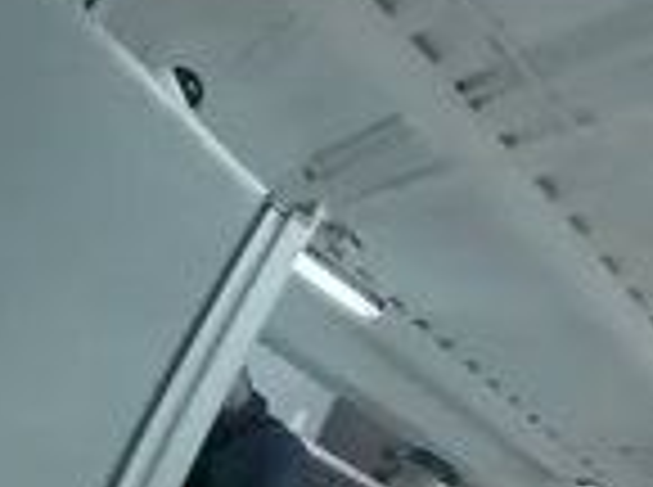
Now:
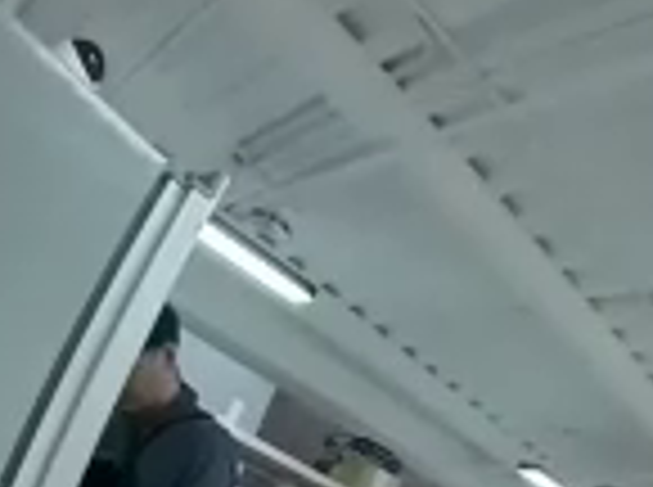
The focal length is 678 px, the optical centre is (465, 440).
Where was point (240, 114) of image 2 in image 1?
[314, 131]
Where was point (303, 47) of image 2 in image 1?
[379, 67]
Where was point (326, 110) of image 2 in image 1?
[399, 128]
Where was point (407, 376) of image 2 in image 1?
[469, 390]
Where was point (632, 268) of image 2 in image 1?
out of view
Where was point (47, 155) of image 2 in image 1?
[155, 180]
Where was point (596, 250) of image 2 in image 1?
out of view
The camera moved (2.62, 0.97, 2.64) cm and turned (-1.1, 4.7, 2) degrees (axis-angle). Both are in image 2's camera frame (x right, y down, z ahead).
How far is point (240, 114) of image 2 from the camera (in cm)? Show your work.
In image 1: (314, 131)
Lens distortion: too large to triangulate
Depth ≈ 269.3 cm
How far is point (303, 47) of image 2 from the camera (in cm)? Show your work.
In image 1: (379, 67)
Lens distortion: too large to triangulate
Depth ≈ 205.2 cm
